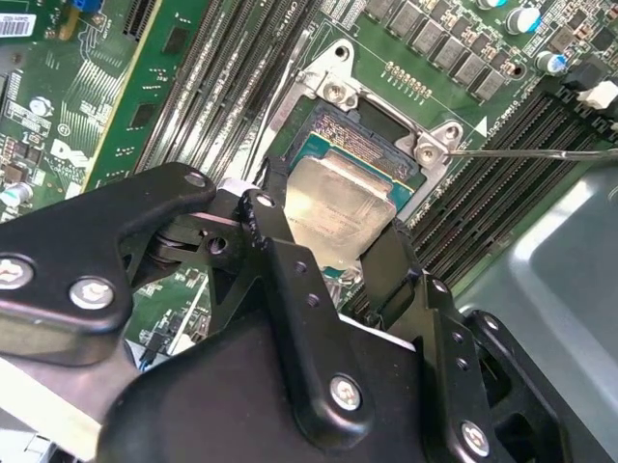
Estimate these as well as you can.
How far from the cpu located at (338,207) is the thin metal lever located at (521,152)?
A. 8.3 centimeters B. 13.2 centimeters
A
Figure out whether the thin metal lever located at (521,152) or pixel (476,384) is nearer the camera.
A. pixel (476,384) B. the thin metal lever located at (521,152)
A
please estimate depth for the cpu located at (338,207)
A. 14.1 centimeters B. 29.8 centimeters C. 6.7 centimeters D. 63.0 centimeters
A
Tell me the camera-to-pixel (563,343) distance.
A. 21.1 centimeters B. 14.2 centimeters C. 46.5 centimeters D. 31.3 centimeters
B
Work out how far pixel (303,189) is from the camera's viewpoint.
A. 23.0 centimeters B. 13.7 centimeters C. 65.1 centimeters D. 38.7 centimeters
B
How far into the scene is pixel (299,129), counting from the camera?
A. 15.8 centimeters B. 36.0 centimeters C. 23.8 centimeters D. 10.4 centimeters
A
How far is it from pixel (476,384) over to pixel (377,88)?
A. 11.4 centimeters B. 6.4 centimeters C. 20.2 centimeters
A
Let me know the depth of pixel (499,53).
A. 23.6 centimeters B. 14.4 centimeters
B
